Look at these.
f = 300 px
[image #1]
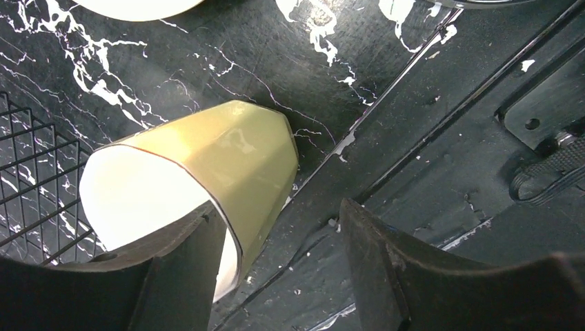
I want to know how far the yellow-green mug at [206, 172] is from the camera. 11.2 centimeters
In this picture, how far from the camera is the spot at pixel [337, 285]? 26.3 centimeters
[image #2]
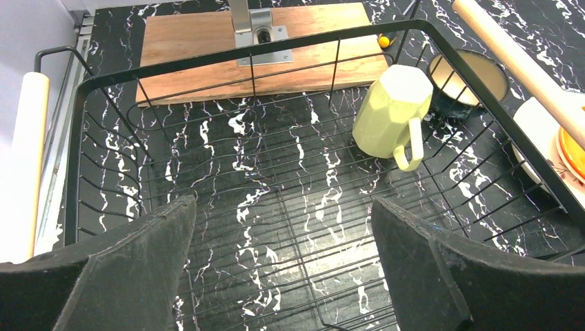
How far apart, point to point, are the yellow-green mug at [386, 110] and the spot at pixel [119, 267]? 33.4 centimeters
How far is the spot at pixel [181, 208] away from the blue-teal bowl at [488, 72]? 53.0 centimeters
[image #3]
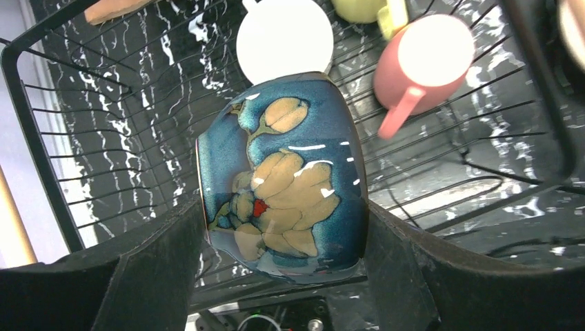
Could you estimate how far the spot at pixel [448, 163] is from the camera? 36.3 centimeters
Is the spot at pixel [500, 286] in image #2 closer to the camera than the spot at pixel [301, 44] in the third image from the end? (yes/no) yes
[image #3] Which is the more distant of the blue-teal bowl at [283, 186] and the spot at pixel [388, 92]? the spot at pixel [388, 92]
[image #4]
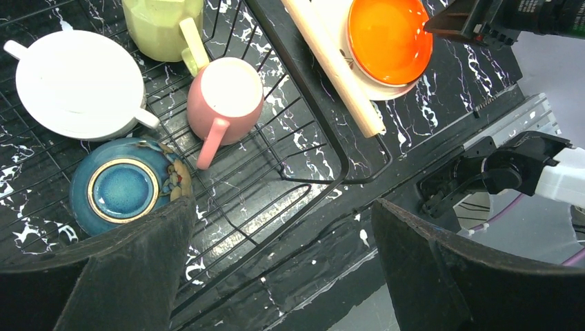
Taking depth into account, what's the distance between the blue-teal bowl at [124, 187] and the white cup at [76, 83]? 11.2 centimeters
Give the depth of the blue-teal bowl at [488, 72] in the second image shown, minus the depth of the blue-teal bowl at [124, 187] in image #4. 19.5 centimeters
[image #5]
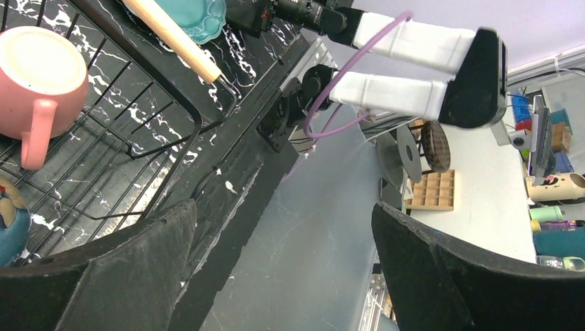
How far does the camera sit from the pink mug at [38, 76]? 23.4 centimeters
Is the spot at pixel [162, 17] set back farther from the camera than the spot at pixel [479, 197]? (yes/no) no
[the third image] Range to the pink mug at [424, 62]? 24.2 centimeters
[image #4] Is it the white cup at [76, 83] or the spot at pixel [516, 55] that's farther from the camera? the spot at pixel [516, 55]
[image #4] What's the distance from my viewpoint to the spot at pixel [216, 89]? 27.2 centimeters
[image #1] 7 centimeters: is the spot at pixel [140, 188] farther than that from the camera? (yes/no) yes
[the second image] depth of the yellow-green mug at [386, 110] 35.6 centimeters
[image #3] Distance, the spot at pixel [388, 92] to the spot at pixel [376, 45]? 11.4 centimeters
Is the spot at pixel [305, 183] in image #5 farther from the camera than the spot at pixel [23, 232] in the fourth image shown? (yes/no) yes
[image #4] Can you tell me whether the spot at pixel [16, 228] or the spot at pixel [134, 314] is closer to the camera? the spot at pixel [134, 314]
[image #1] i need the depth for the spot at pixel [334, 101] 19.2 centimeters
